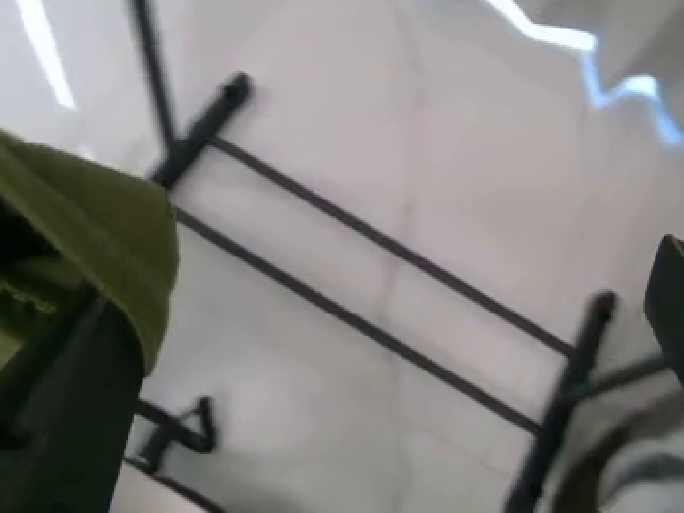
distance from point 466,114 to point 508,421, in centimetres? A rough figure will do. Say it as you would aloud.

Fifty-five centimetres

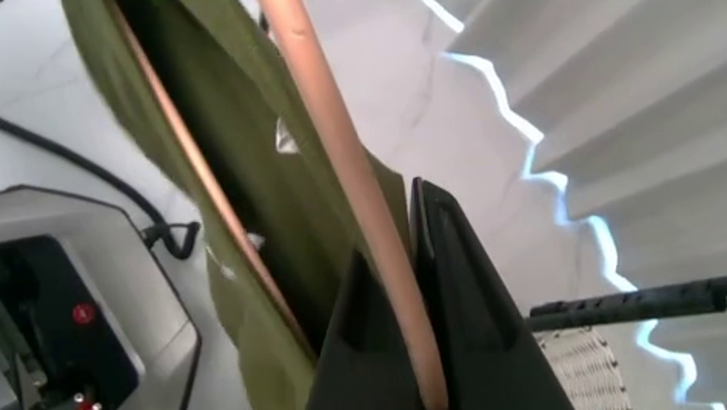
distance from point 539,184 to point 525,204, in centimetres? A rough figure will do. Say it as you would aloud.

Eight centimetres

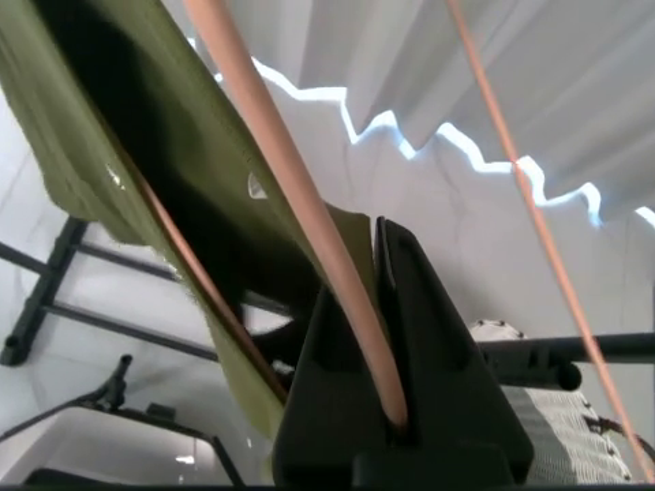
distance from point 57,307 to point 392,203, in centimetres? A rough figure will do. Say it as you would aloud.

Eighty-three centimetres

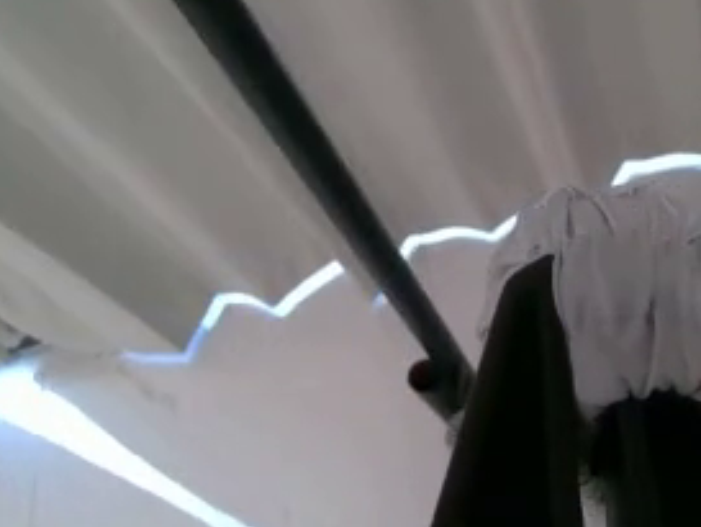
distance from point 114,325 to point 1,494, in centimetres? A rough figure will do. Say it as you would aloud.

Thirty-eight centimetres

